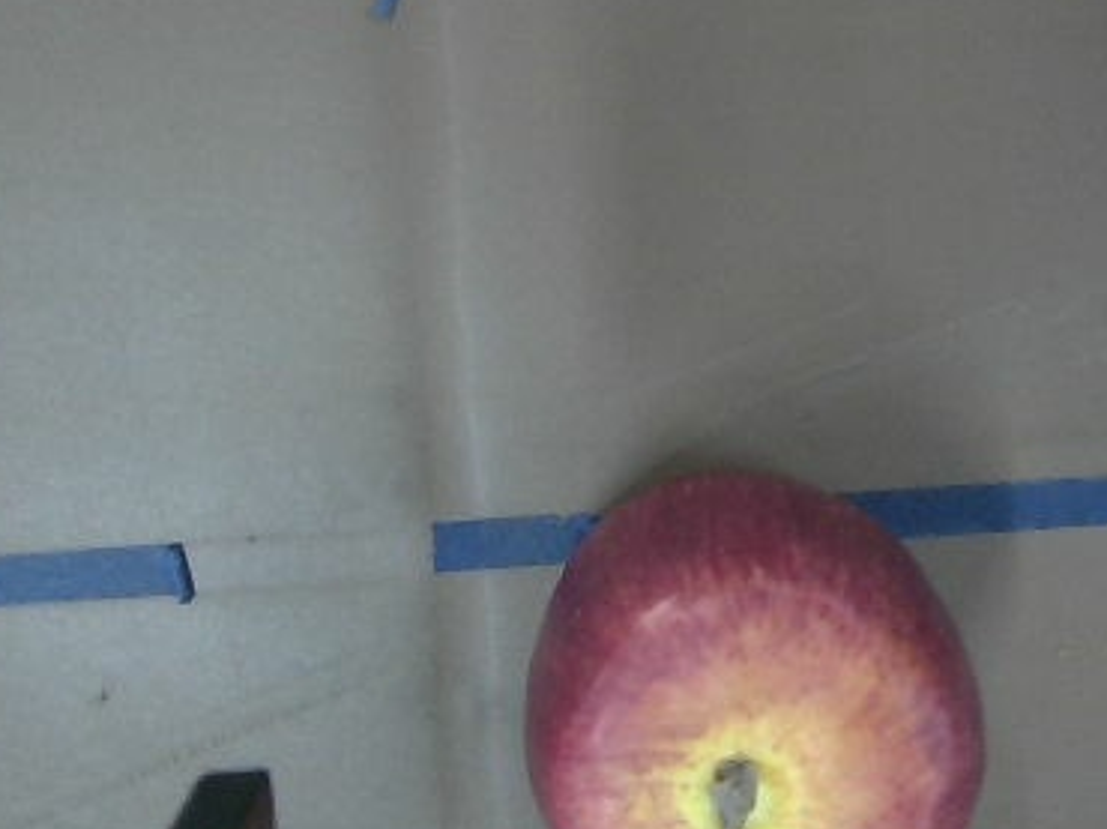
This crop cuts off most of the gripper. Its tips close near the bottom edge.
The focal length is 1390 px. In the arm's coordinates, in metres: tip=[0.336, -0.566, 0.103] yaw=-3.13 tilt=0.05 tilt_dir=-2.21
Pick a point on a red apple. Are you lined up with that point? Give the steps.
Red apple: at (755, 755)
Going straight down, the gripper lands at: (658, 656)
Offset right in the picture: about 0.014 m
Offset up in the picture: about -0.015 m
Picture right, in the arm's axes = (cos(yaw), sin(yaw)) = (cos(-3.13), sin(-3.13)) = (-1.000, -0.012)
Picture up, in the arm's axes = (-sin(yaw), cos(yaw)) = (0.012, -1.000)
Move = offset right * picture right + offset up * picture up = 0.014 * (-1.000, -0.012) + (-0.015) * (0.012, -1.000) = (-0.014, 0.015) m
Target = tip + move = (0.336, -0.566) + (-0.014, 0.015) = (0.322, -0.551) m
Length of the move = sqrt((-0.014)^2 + 0.015^2) = 0.021 m
Lined up (within 0.02 m)? 0.021 >= 0.02, so no
